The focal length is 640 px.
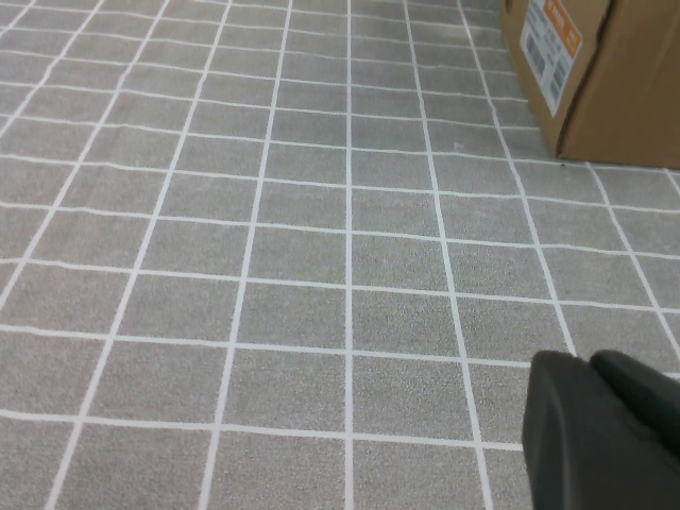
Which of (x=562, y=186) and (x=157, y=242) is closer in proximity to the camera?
(x=157, y=242)

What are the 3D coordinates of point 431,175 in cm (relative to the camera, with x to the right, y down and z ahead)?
(5.5, -5.4, 37.0)

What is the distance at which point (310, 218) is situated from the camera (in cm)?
33.3

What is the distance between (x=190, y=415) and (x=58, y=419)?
0.152 feet

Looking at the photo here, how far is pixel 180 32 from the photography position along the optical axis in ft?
1.58

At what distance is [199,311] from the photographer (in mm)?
279

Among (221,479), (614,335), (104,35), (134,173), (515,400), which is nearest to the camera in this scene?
(221,479)

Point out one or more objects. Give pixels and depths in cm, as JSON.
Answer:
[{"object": "counter", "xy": [267, 267], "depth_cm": 30.2}]

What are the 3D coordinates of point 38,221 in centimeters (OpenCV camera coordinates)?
(-14.3, -2.3, 31.3)

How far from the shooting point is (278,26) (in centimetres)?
50.4

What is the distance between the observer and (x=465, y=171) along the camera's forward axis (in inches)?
14.80

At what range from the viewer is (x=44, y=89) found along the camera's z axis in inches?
15.86

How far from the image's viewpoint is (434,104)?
17.01 inches

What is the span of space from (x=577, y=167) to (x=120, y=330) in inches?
10.90

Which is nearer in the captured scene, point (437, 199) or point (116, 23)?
point (437, 199)

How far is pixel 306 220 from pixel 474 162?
0.12 meters

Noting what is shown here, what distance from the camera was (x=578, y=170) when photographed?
0.39 m

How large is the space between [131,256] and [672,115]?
0.30m
